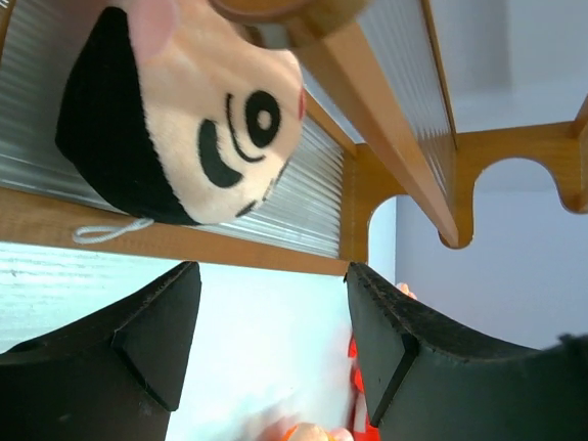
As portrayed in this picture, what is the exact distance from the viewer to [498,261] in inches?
34.80

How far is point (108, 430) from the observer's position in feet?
0.241

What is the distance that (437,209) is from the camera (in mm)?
288

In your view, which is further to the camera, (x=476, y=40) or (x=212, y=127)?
(x=476, y=40)

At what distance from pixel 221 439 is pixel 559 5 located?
1.413 ft

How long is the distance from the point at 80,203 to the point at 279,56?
0.120 m

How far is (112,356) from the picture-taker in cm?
7.5

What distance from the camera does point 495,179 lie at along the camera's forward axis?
0.828m

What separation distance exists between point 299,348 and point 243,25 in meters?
0.403

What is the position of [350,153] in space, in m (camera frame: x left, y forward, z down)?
(-0.079, 0.568, -0.094)

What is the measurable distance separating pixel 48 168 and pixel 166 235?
0.229 feet

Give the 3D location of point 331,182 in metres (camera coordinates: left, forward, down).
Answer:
(-0.051, 0.538, -0.051)

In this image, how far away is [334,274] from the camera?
48.8 cm

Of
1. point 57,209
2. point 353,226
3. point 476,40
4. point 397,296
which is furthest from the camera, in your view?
point 353,226

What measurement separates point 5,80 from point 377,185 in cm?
45.4

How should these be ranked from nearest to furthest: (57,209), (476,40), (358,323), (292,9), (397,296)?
(292,9)
(397,296)
(358,323)
(57,209)
(476,40)

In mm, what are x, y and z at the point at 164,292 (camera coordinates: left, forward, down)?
(35, 108, 20)

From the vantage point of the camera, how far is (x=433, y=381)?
63 millimetres

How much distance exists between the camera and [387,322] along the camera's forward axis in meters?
0.090

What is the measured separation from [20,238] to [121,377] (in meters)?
0.112

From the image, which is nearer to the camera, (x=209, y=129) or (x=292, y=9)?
(x=292, y=9)

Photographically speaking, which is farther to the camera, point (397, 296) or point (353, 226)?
point (353, 226)

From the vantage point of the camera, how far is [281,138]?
17.1 cm
